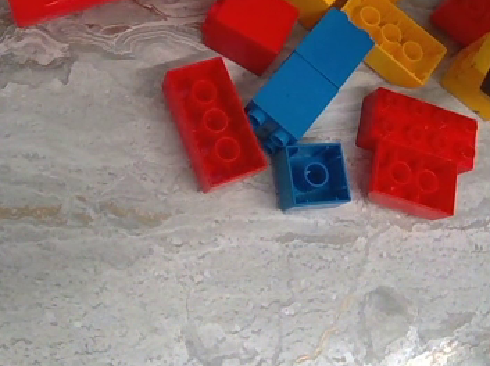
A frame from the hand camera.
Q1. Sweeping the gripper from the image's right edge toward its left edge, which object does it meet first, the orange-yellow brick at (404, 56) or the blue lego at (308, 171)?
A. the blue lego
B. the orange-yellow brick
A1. B

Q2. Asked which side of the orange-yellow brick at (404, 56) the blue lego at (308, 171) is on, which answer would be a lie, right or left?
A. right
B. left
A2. A

